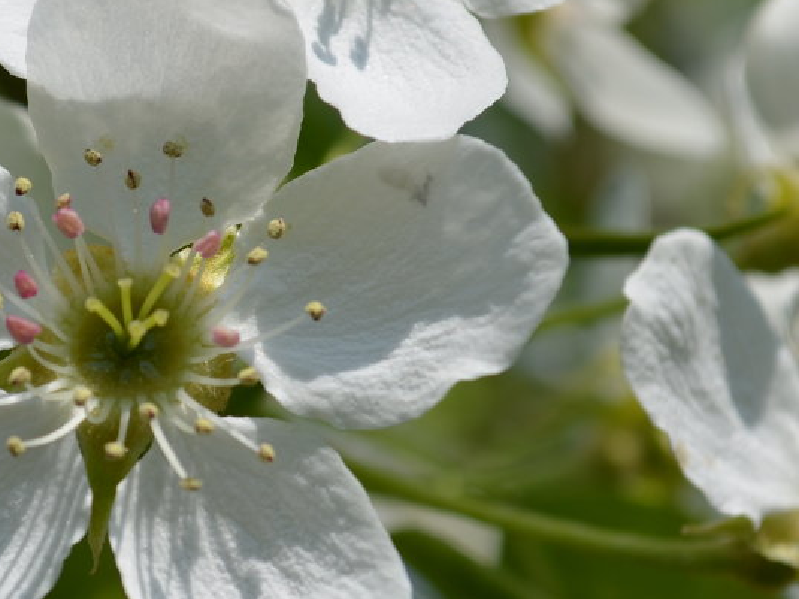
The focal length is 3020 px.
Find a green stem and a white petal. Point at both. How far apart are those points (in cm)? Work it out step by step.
Green stem: pixel (580, 532), depth ≈ 12.9 cm
White petal: pixel (160, 75), depth ≈ 11.9 cm
Gap in the image plane ≈ 2.6 cm
Depth gap = 12.9 - 11.9 = 1.0 cm
Distance = √(gap in the image plane² + depth gap²) = √(2.6² + 1.0²) = 2.8 cm
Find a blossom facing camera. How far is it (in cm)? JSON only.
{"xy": [127, 330], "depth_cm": 12.2}
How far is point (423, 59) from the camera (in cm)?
12.3
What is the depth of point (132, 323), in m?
0.122
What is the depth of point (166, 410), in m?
0.122
